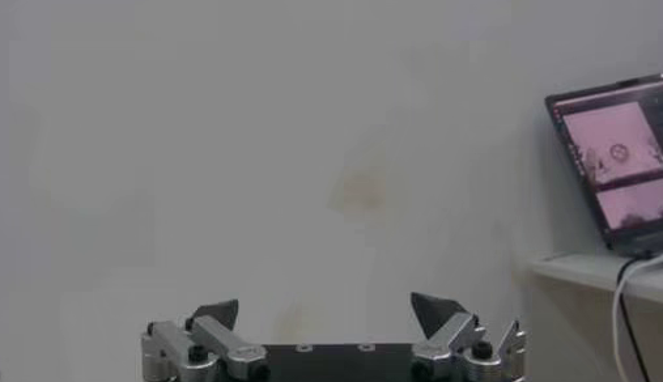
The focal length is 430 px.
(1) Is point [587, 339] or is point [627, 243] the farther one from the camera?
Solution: point [587, 339]
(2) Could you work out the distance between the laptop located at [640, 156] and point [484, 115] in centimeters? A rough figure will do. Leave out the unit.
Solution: 23
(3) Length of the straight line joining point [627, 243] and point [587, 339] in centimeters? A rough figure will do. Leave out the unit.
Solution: 20
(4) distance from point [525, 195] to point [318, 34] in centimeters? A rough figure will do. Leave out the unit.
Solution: 42
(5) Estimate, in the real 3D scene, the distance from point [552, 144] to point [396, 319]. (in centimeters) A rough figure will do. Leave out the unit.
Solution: 38
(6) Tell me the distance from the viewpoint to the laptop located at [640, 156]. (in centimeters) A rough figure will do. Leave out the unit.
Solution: 68
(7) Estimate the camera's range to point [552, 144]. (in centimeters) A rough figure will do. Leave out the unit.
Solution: 73
